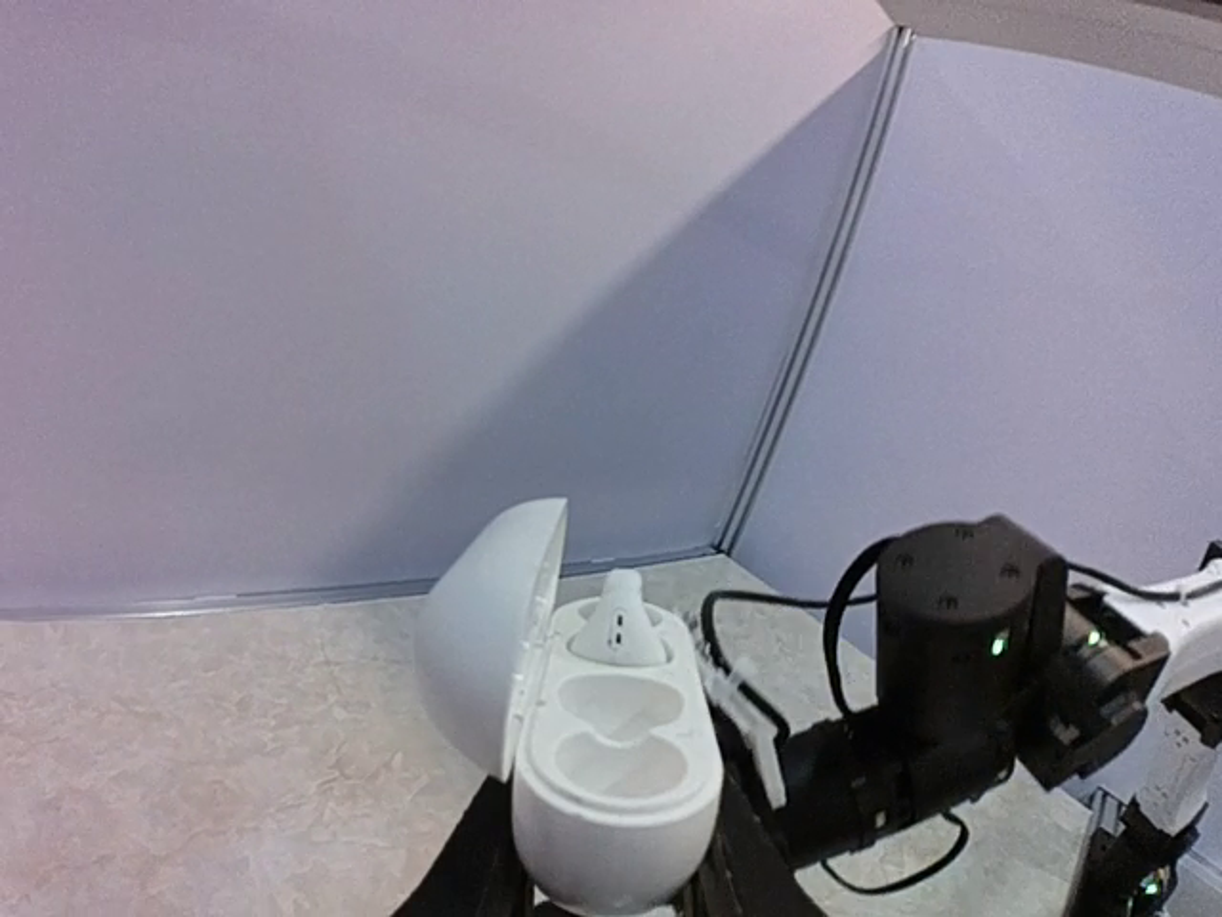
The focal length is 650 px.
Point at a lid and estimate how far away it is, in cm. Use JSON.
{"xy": [482, 625], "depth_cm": 7.9}
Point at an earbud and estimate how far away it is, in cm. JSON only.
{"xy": [617, 635], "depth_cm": 9.0}
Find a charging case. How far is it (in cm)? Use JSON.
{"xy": [608, 755], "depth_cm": 6.7}
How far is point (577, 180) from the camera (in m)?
0.630
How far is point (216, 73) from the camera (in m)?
0.375
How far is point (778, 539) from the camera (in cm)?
104.3
